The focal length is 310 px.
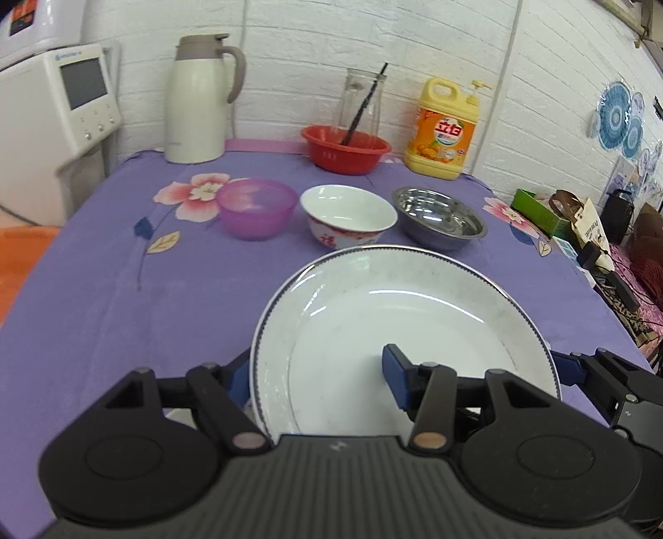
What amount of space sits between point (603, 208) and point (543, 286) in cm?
121.6

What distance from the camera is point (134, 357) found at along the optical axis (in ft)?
0.661

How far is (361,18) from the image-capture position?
509mm

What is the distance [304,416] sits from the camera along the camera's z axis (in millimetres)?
128

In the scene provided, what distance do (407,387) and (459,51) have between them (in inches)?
32.25

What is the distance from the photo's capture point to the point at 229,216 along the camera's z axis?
32.1cm

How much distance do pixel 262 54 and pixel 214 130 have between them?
0.211m

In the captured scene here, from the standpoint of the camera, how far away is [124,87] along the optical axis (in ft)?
1.539

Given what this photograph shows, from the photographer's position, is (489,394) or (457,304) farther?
(457,304)

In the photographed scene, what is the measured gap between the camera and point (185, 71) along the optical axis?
41.3cm

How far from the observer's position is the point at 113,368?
0.188 metres

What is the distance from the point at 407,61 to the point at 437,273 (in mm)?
655

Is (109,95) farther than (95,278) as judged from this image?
Yes

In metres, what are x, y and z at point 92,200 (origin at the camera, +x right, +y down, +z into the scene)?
(-0.398, -0.119, 0.362)

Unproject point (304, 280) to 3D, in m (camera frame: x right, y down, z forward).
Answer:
(-0.019, 0.003, 0.158)

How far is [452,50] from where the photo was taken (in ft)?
1.913

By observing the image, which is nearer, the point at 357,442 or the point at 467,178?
the point at 357,442

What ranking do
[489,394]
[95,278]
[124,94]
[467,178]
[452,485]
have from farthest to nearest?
[467,178] > [124,94] > [95,278] > [489,394] > [452,485]

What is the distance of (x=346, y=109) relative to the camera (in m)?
0.522

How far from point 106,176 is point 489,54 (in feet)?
3.396

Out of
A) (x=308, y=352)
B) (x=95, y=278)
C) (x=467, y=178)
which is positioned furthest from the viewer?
(x=467, y=178)

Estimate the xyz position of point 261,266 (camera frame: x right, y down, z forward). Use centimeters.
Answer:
(-8.5, -0.9, 32.0)

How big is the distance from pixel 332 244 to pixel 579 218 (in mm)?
899
